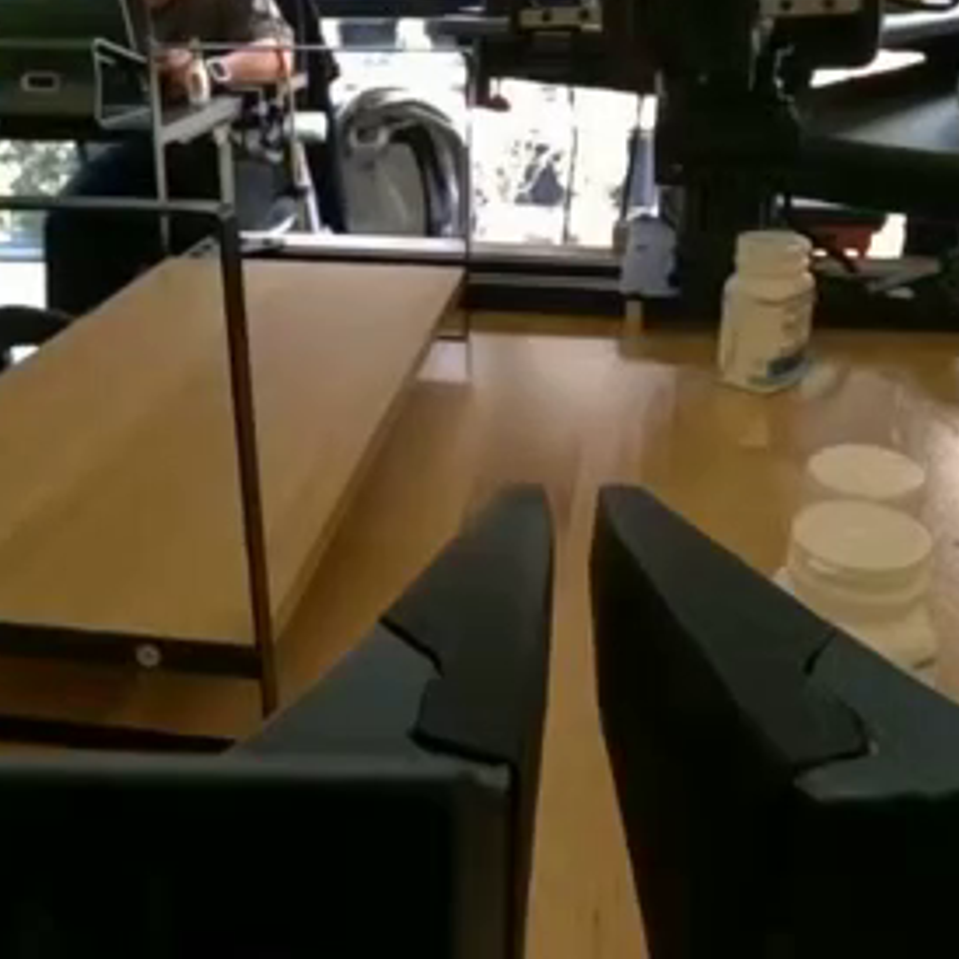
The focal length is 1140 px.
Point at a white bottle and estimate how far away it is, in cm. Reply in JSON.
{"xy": [775, 288], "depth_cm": 63.3}
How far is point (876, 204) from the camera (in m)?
0.842
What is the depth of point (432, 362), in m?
0.657
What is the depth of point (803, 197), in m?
0.872
